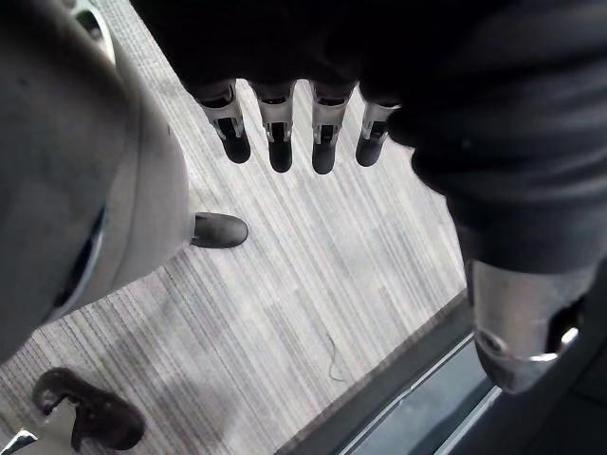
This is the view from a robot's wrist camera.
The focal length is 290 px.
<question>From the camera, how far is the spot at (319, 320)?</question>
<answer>Somewhere near 0.611 m.</answer>
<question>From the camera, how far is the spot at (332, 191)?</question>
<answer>Somewhere near 0.643 m.</answer>
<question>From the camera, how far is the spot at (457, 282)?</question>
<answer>Somewhere near 0.749 m.</answer>
